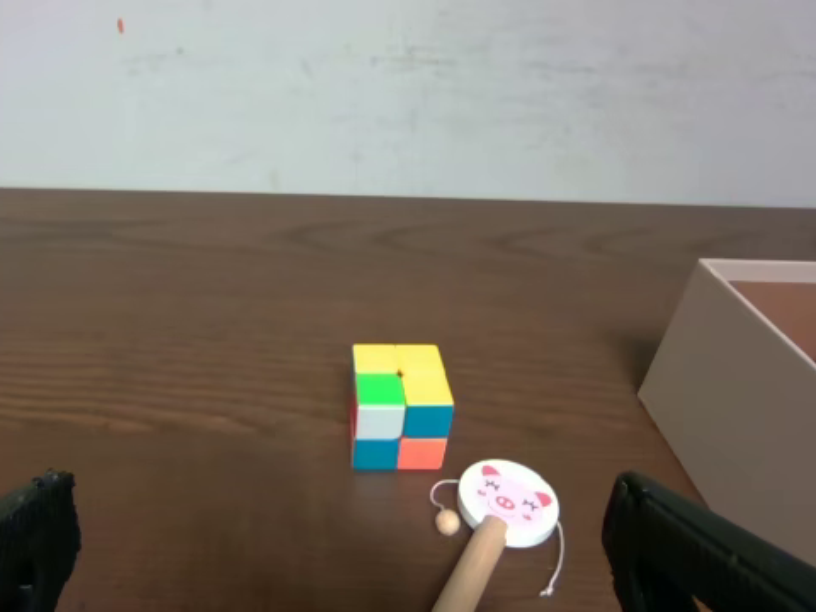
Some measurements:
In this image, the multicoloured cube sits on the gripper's right.
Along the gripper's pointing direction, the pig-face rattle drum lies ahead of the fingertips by five inches.
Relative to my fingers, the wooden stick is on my right.
